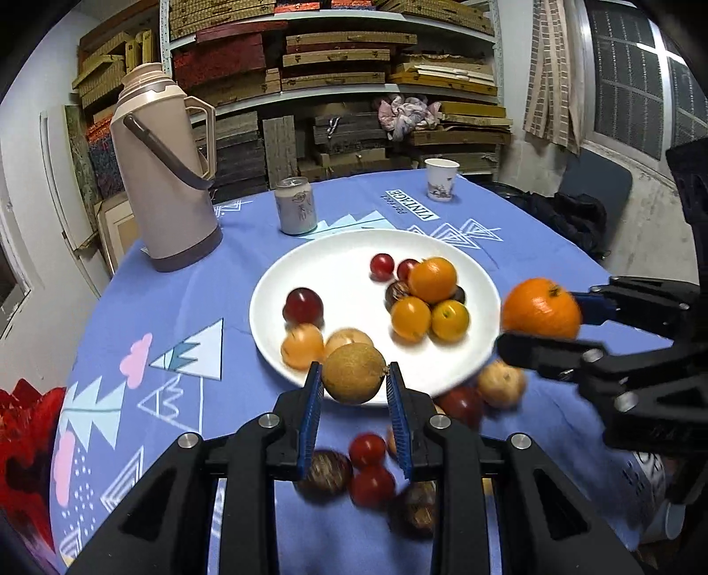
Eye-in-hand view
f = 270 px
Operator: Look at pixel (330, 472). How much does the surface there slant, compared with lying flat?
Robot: 5°
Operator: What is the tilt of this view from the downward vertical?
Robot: 51°
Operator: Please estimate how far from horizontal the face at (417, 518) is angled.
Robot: 24°
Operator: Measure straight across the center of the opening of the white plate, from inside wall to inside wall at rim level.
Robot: 9.9 inches
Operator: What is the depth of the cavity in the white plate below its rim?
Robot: 1.3 inches
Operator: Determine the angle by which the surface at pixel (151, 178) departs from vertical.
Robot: 0°
